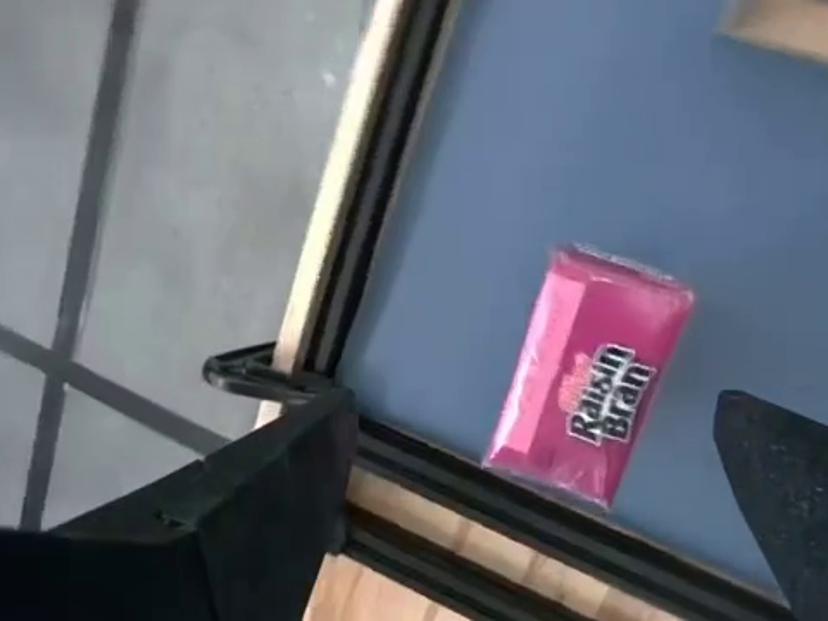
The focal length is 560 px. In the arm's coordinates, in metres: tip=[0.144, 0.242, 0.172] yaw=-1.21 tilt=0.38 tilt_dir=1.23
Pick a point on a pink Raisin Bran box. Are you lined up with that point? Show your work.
Pink Raisin Bran box: at (611, 311)
Going straight down, the gripper lands at: (578, 362)
Gap right in the picture ≈ 0.009 m
Gap up in the picture ≈ 0.015 m
Picture right, in the arm's axes = (cos(yaw), sin(yaw)) = (cos(-1.21), sin(-1.21)) = (0.353, -0.936)
Picture up, in the arm's axes = (-sin(yaw), cos(yaw)) = (0.936, 0.353)
Move = gap right · picture right + gap up · picture up = 0.009 · (0.353, -0.936) + 0.015 · (0.936, 0.353) = (0.017, -0.003) m
Target = tip + move = (0.144, 0.242) + (0.017, -0.003) = (0.161, 0.239) m
Distance to move = √(0.017² + (-0.003)²) = 0.017 m
Lined up (within 0.02 m)? 0.017 < 0.02, so yes
